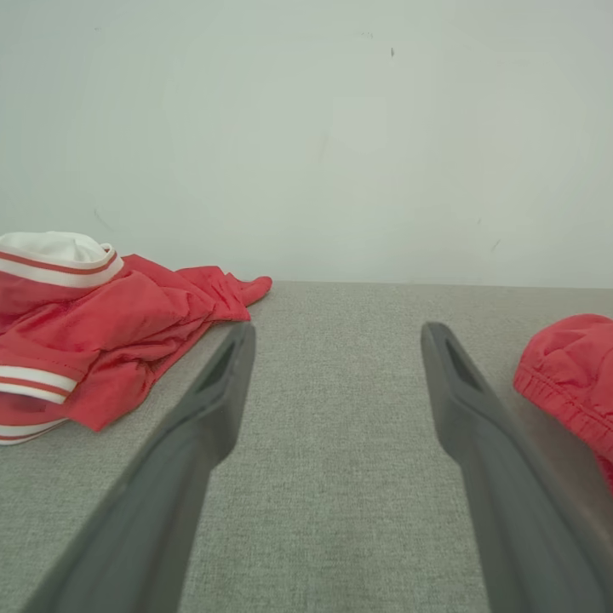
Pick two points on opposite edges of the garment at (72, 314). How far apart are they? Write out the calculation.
Physical span ≈ 12.7 cm
Opposite edges: (10, 234), (140, 402)
Span in pixels = √((140 − 10)² + (402 − 234)²) = 212 px
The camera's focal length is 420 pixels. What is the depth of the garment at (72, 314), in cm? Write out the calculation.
Distance = focal length × physical span / span in pixels = 420 × 12.7 / 212 = 25.2 cm
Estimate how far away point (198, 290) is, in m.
0.35
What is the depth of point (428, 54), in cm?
51.5
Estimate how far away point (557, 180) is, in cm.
58.7
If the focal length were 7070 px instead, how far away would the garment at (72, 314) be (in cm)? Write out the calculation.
Distance = focal length × physical span / span in pixels = 7070 × 12.7 / 212 = 423.5 cm
